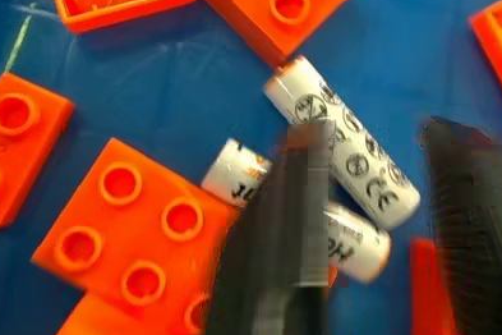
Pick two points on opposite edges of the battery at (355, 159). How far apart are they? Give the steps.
True size: about 4.9 cm
Endpoints: (279, 68), (406, 219)
Size in the image = sqrt((406 - 279)^2 + (219 - 68)^2) = 197 px
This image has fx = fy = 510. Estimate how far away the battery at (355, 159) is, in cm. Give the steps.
Distance from the camera = focal length * true size / size in the image = 510 * 4.9 / 197 = 12.7 cm
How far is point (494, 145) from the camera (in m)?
0.082
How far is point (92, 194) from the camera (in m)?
0.107
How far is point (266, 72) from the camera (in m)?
0.132
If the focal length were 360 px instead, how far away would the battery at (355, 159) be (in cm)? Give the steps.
Distance from the camera = focal length * true size / size in the image = 360 * 4.9 / 197 = 9.0 cm
